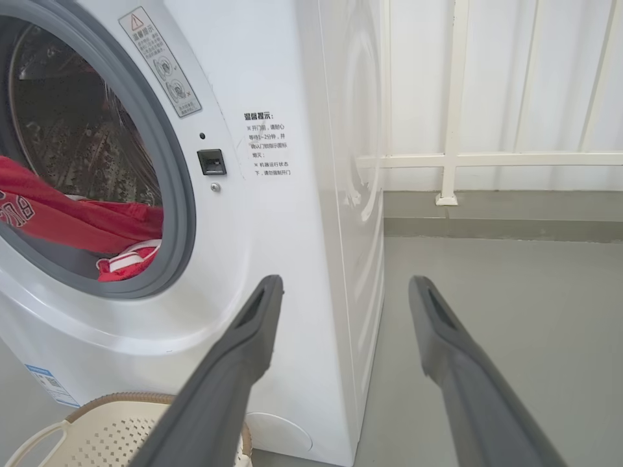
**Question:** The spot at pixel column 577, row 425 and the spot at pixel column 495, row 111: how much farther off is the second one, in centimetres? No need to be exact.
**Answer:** about 61 cm

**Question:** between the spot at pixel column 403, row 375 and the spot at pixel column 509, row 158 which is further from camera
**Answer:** the spot at pixel column 509, row 158

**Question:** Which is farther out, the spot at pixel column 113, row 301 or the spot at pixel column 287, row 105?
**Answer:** the spot at pixel column 113, row 301

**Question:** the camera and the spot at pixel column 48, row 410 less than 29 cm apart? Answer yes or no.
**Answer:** no

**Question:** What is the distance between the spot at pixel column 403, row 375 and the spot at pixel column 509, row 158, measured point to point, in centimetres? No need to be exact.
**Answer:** about 86 cm

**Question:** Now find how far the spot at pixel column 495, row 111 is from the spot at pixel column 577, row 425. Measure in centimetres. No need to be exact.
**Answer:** about 96 cm

